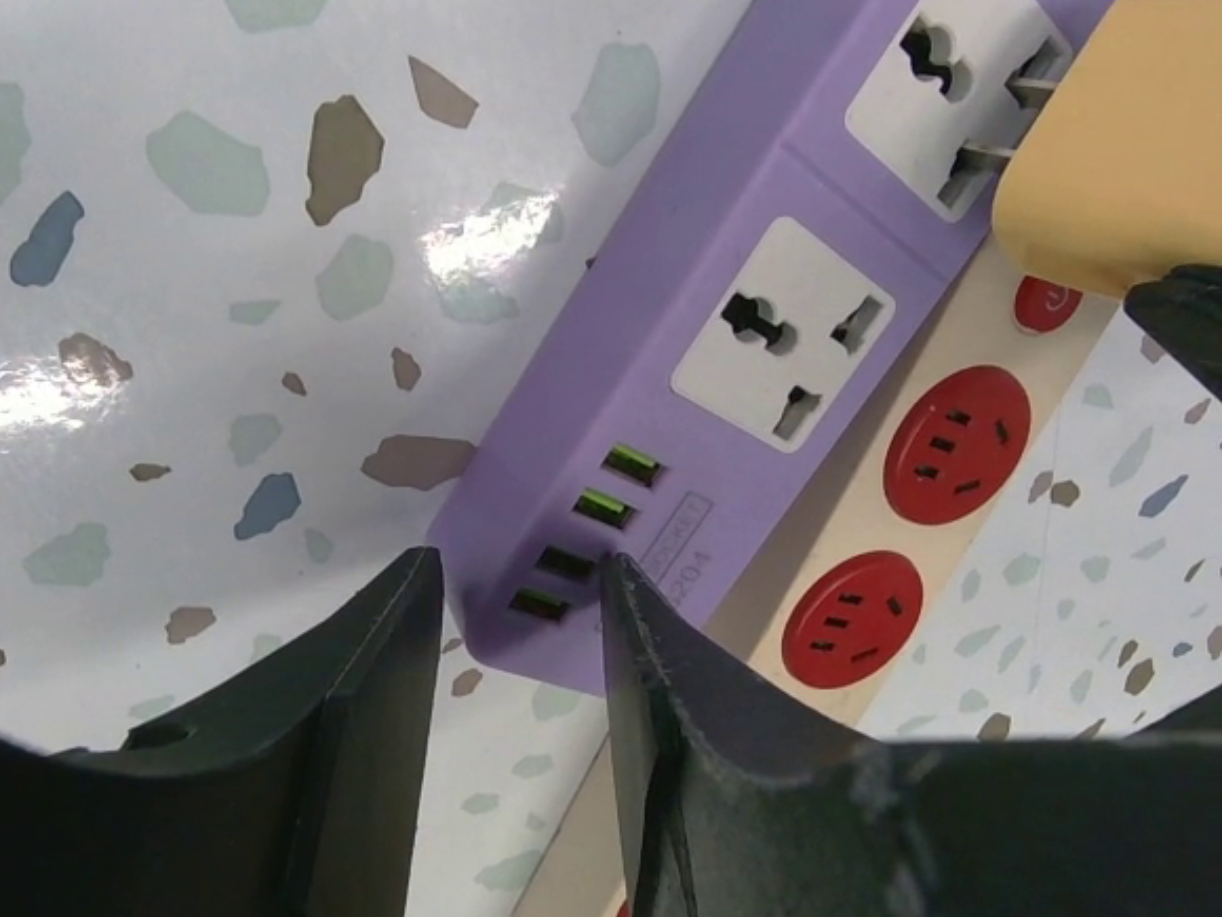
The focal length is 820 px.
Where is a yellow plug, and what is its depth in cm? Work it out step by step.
Location: (1109, 199)
Opposite edges: (1099, 26), (1099, 291)
Span in pixels = 291 − 26 = 265 px
True span ≈ 3.8 cm
Distance = focal length × true span ÷ span in pixels = 820 × 3.8 ÷ 265 = 11.8 cm
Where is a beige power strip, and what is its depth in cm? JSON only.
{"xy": [841, 515], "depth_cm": 16.8}
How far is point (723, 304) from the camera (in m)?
0.134
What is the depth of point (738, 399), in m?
0.143
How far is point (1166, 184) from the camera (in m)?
0.107
